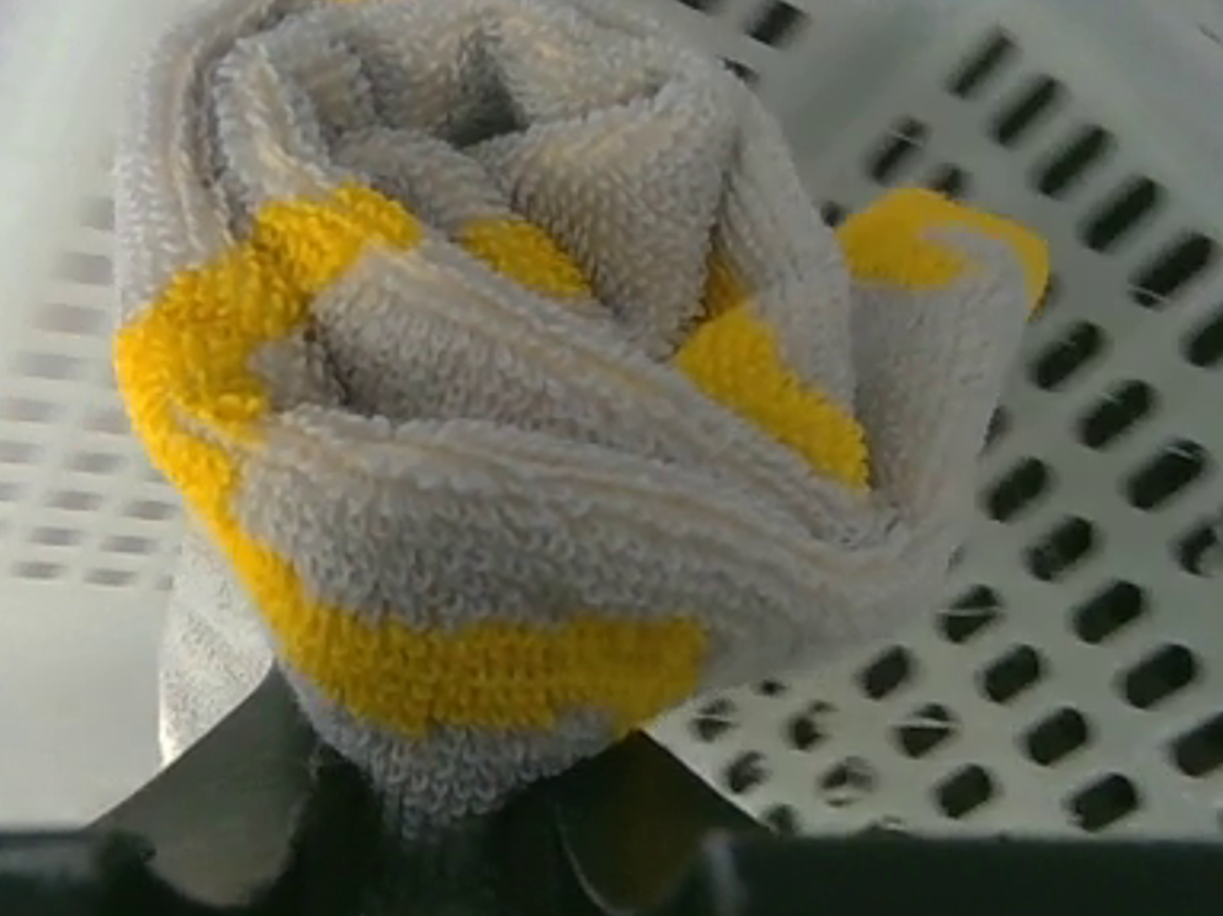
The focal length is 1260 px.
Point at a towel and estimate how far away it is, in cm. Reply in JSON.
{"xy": [547, 435], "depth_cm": 8.5}
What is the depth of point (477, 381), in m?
0.09
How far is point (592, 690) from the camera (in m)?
0.09
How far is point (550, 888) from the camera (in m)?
0.07
